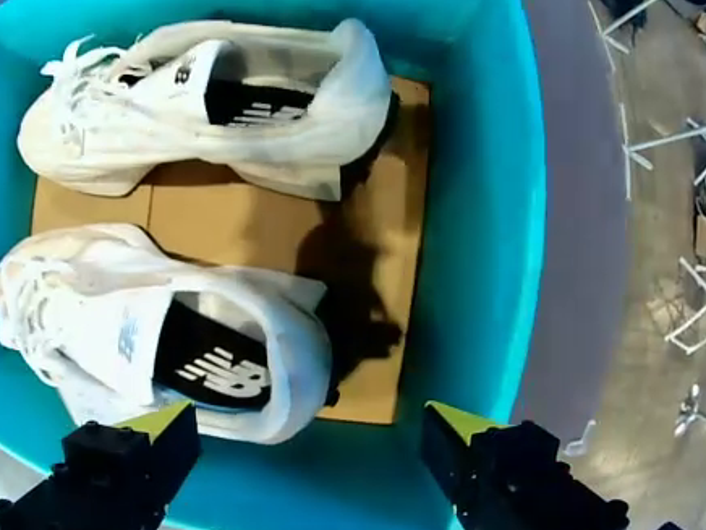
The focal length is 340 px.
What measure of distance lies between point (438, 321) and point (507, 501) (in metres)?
0.149

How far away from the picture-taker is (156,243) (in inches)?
9.23

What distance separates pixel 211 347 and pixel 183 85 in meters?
0.155

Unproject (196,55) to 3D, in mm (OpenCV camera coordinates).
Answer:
(-75, -108, 137)

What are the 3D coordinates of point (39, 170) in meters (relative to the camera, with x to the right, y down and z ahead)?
(-0.234, -0.076, 0.171)

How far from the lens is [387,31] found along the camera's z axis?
0.622ft

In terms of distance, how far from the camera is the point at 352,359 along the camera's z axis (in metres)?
0.249

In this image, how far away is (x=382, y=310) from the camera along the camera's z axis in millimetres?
250

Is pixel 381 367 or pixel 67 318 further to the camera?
pixel 381 367

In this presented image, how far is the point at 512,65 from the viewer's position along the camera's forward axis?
12.2 centimetres

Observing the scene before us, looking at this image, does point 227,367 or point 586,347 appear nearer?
point 227,367

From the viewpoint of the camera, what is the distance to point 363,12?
0.567 feet

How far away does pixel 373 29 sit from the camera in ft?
0.624

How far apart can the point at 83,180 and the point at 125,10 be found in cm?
13.2

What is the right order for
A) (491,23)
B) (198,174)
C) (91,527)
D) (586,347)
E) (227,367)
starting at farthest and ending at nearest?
(586,347) > (198,174) > (227,367) > (491,23) > (91,527)

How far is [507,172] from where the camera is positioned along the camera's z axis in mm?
133

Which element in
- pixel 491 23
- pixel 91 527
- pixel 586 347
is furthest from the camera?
pixel 586 347

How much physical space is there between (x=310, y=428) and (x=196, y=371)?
96mm

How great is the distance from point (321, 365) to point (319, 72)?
0.166m

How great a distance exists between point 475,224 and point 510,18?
10.5 centimetres

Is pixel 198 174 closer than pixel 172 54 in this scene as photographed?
No

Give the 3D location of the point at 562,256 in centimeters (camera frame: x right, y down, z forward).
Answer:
(19.1, -0.9, 26.9)

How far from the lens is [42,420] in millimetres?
129
